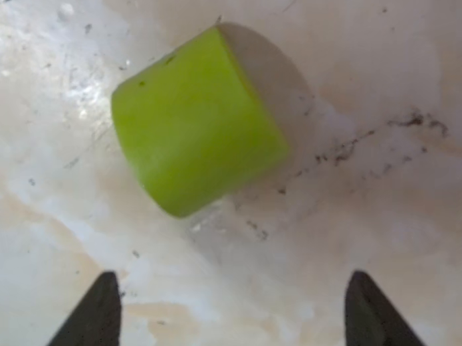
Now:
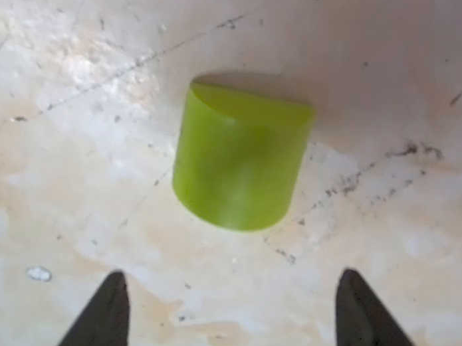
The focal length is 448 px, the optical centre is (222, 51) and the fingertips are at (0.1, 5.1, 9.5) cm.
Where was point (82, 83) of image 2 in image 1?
out of view
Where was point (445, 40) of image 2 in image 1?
out of view
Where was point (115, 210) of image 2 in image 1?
[65, 145]
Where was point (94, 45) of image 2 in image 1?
out of view
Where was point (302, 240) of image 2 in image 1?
[278, 213]
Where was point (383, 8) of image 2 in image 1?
out of view
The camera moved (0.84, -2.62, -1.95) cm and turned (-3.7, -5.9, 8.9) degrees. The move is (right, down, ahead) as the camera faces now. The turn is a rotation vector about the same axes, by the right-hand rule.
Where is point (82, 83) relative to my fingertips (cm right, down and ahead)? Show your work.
In image 1: out of view, so can't triangulate
Estimated depth ≈ 12.6 cm
Right of the camera = (x - centre x) · depth / focal length = (82 - 222) · 12.6 / 448 = -3.9 cm
Down from the camera = (y - centre y) · depth / focal length = (83 - 51) · 12.6 / 448 = 0.9 cm
From the fingertips = (right, down, depth) - fingertips = (-3.9, 0.9, 12.6) - (0.1, 5.1, 9.5) = (-4.0, -4.2, 3.1) cm
Is that point where the fingertips would close? no
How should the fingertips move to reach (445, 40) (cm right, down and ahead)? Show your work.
In image 1: out of view, so can't triangulate
Estimated depth ≈ 12.1 cm
Right of the camera = (x - centre x) · depth / focal length = (445 - 222) · 12.1 / 448 = 6.0 cm
Down from the camera = (y - centre y) · depth / focal length = (40 - 51) · 12.1 / 448 = -0.3 cm
From the fingertips = (right, down, depth) - fingertips = (6.0, -0.3, 12.1) - (0.1, 5.1, 9.5) = (5.9, -5.4, 2.6) cm
Is that point where the fingertips would close? no
